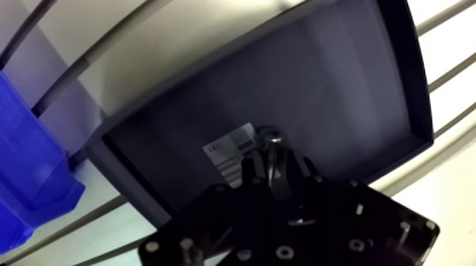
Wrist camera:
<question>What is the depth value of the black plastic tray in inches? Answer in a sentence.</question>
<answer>The black plastic tray appears at a camera distance of 6.4 in.</answer>
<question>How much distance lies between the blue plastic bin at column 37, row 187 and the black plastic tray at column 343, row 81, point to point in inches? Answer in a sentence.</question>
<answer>distance from the blue plastic bin at column 37, row 187 to the black plastic tray at column 343, row 81 is roughly 8.3 in</answer>
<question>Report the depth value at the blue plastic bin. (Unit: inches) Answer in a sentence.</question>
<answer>Measured from the camera, the blue plastic bin is 5.7 in away.</answer>
